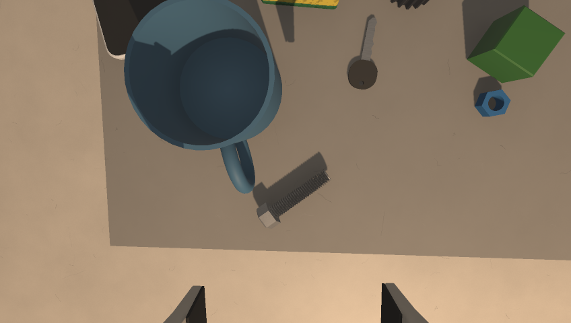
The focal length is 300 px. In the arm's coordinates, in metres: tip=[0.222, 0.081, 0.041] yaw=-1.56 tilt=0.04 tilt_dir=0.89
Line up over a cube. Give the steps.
Cube: at (516, 46)
Where the gripper would land: (295, 219)
Gap right in the image ≈ 0.154 m
Gap up in the image ≈ 0.133 m
Image right, in the arm's axes = (cos(yaw), sin(yaw)) = (cos(-1.56), sin(-1.56)) = (0.011, -1.000)
Image up, in the arm's axes = (-sin(yaw), cos(yaw)) = (1.000, 0.011)
Move = gap right × image right + gap up × image up = 0.154 × (0.011, -1.000) + 0.133 × (1.000, 0.011) = (0.135, -0.153) m
Goal = tip + move = (0.222, 0.081) + (0.135, -0.153) = (0.357, -0.072) m
Length of the move = √(0.135² + (-0.153)²) = 0.204 m
Already lined up (within 0.02 m)? 0.204 ≥ 0.02, so no
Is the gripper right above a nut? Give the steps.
Nut: at (499, 103)
Where the gripper would land: (295, 219)
Gap right in the image ≈ 0.165 m
Gap up in the image ≈ 0.096 m
Image right, in the arm's axes = (cos(yaw), sin(yaw)) = (cos(-1.56), sin(-1.56)) = (0.011, -1.000)
Image up, in the arm's axes = (-sin(yaw), cos(yaw)) = (1.000, 0.011)
Move = gap right × image right + gap up × image up = 0.165 × (0.011, -1.000) + 0.096 × (1.000, 0.011) = (0.098, -0.164) m
Goal = tip + move = (0.222, 0.081) + (0.098, -0.164) = (0.320, -0.083) m
Length of the move = √(0.098² + (-0.164)²) = 0.191 m
Lined up (within 0.02 m)? 0.191 ≥ 0.02, so no
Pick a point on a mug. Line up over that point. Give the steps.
Mug: at (204, 80)
Where the gripper would land: (295, 219)
Gap right in the image ≈ -0.074 m
Gap up in the image ≈ 0.121 m
Image right, in the arm's axes = (cos(yaw), sin(yaw)) = (cos(-1.56), sin(-1.56)) = (0.011, -1.000)
Image up, in the arm's axes = (-sin(yaw), cos(yaw)) = (1.000, 0.011)
Move = gap right × image right + gap up × image up = -0.074 × (0.011, -1.000) + 0.121 × (1.000, 0.011) = (0.120, 0.075) m
Goal = tip + move = (0.222, 0.081) + (0.120, 0.075) = (0.342, 0.156) m
Length of the move = √(0.120² + 0.075²) = 0.142 m
Already lined up (within 0.02 m)? 0.142 ≥ 0.02, so no
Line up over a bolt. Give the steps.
Bolt: at (287, 202)
Where the gripper would land: (295, 219)
Gap right in the image ≈ -0.007 m
Gap up in the image ≈ 0.018 m
Image right, in the arm's axes = (cos(yaw), sin(yaw)) = (cos(-1.56), sin(-1.56)) = (0.011, -1.000)
Image up, in the arm's axes = (-sin(yaw), cos(yaw)) = (1.000, 0.011)
Move = gap right × image right + gap up × image up = -0.007 × (0.011, -1.000) + 0.018 × (1.000, 0.011) = (0.018, 0.007) m
Goal = tip + move = (0.222, 0.081) + (0.018, 0.007) = (0.240, 0.088) m
Length of the move = √(0.018² + 0.007²) = 0.019 m
Already lined up (within 0.02 m)? 0.019 < 0.02, so yes
